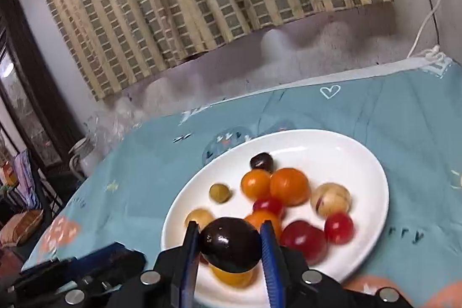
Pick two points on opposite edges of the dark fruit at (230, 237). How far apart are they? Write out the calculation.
True size ≈ 2.7 cm
Edges: (230, 217), (230, 272)
Apparent size = 272 − 217 = 55 px
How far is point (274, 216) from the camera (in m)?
0.241
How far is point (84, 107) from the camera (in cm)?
141.0
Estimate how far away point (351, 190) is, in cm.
25.8
